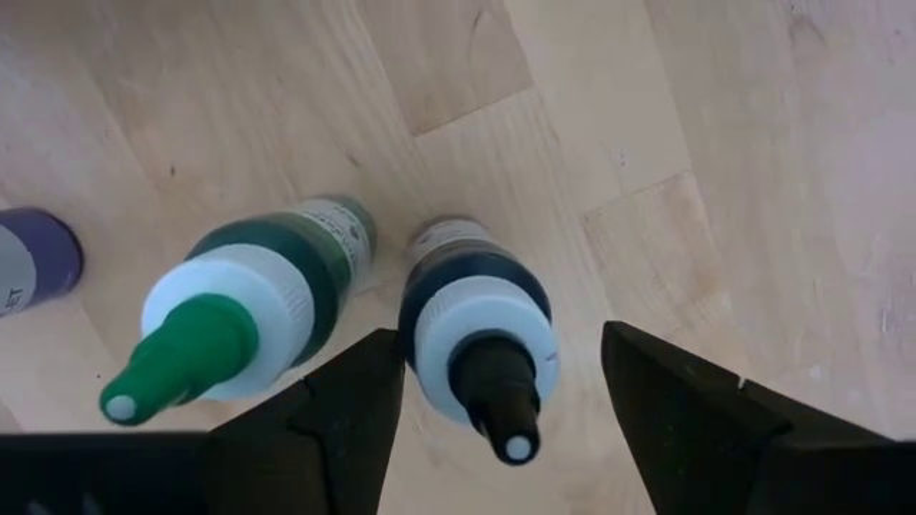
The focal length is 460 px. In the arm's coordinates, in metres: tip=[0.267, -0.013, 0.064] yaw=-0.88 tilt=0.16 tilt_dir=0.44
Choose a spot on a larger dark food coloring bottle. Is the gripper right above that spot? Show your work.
Larger dark food coloring bottle: pixel (478, 338)
Where the gripper would land: (505, 337)
Offset right in the picture: about -0.008 m
Offset up in the picture: about 0.011 m
Picture right, in the arm's axes = (cos(yaw), sin(yaw)) = (cos(-0.88), sin(-0.88)) = (0.637, -0.771)
Picture up, in the arm's axes = (-sin(yaw), cos(yaw)) = (0.771, 0.637)
Move = offset right * picture right + offset up * picture up = -0.008 * (0.637, -0.771) + 0.011 * (0.771, 0.637) = (0.003, 0.013) m
Goal = tip + move = (0.267, -0.013) + (0.003, 0.013) = (0.270, 0.000) m
Length of the move = sqrt(0.003^2 + 0.013^2) = 0.013 m
Lined up (within 0.02 m)? 0.013 < 0.02, so yes
